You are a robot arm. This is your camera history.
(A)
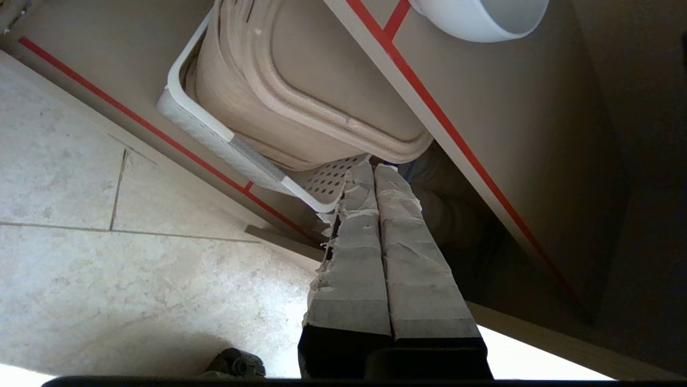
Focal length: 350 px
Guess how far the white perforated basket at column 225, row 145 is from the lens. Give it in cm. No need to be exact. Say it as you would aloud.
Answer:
forty-two centimetres
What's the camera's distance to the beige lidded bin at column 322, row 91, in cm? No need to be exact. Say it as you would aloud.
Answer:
thirty-one centimetres
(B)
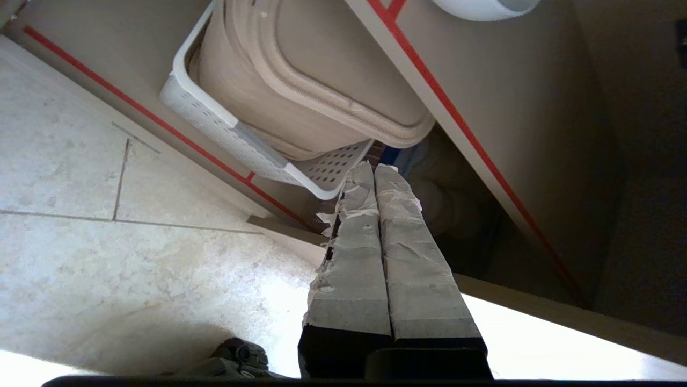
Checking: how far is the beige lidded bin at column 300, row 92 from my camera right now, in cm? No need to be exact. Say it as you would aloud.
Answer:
thirty centimetres
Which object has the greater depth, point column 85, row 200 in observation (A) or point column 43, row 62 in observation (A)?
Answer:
point column 85, row 200 in observation (A)
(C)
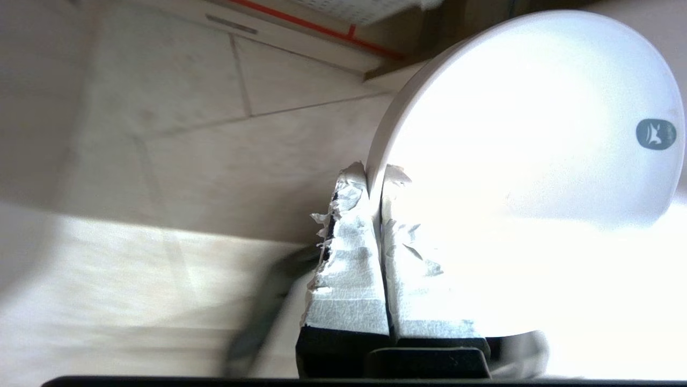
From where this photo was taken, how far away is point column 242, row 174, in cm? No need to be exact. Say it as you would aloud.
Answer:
sixty-three centimetres
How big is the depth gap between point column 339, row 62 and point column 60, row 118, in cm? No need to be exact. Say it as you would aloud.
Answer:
fifteen centimetres
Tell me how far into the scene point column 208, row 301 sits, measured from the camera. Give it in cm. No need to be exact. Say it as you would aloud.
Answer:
sixty-five centimetres
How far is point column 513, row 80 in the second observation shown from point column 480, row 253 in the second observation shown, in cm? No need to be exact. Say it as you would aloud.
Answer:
forty-two centimetres
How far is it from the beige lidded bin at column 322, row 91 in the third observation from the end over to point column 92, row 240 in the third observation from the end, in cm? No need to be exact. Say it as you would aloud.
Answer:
forty-six centimetres
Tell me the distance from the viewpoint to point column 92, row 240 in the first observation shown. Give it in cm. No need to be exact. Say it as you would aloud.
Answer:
fifty-three centimetres
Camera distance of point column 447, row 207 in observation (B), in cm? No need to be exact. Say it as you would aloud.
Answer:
sixty-three centimetres
